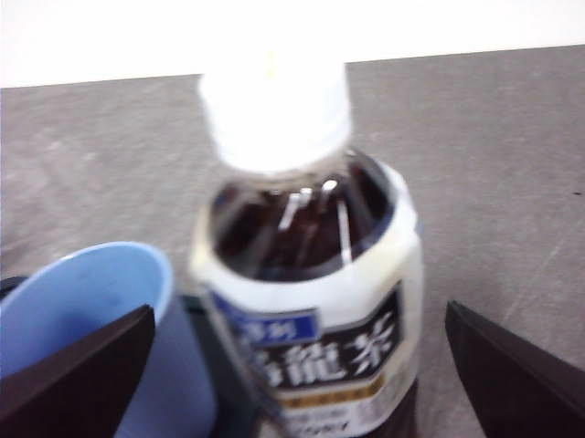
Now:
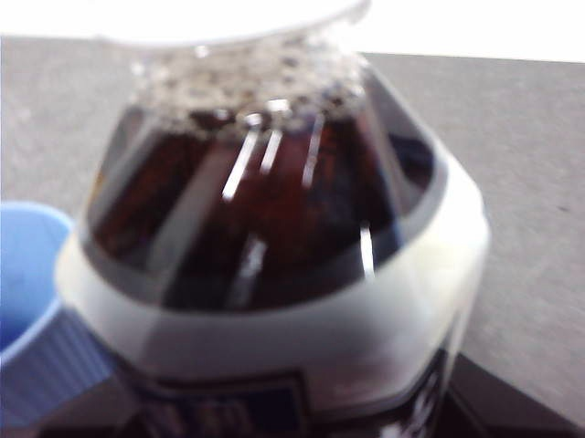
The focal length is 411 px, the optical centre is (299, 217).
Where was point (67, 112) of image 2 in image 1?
[125, 152]
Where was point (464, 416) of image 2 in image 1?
on the gripper
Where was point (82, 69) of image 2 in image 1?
[132, 111]
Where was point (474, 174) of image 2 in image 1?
[492, 169]
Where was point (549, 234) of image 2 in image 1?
[564, 218]
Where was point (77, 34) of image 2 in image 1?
[123, 78]
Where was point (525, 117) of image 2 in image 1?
[540, 107]
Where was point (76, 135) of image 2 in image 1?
[135, 172]
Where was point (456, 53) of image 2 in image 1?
[470, 51]
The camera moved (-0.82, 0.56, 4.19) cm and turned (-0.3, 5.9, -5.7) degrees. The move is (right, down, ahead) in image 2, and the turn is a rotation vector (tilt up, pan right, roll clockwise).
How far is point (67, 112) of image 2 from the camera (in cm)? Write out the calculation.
Match in image 1: (125, 152)
Lens distortion: small
Corrected for the turn = (125, 152) rotated by (0.3, -5.9, 5.7) degrees = (80, 126)
Parallax in y = 126 - 112 = 14 px
Pixels from centre = 126 - 217 = -91 px
Depth = (focal length × move down - pixels from centre × move ahead) / parallax = (411 × 0.56 - (-91) × 4.19) / 14 = (230.16 - (-381.29)) / 14 = 611.45 / 14 = 43.7 cm
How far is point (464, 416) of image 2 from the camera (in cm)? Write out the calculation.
Match in image 1: it moves with the camera, so can't triangulate
Depth ≈ 6.9 cm
